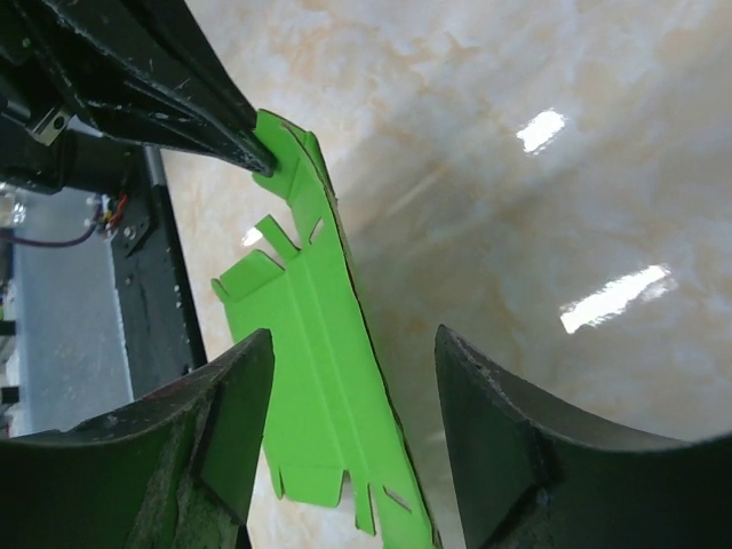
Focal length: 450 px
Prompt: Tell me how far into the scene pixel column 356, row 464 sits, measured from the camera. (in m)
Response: 0.239 m.

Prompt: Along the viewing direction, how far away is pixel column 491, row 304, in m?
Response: 0.227 m.

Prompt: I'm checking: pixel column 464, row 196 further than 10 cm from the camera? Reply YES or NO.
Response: YES.

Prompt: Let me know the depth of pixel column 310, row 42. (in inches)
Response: 13.1 in.

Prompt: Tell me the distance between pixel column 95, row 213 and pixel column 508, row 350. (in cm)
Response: 55.0 cm.

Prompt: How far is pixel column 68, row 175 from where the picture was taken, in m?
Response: 0.456 m.

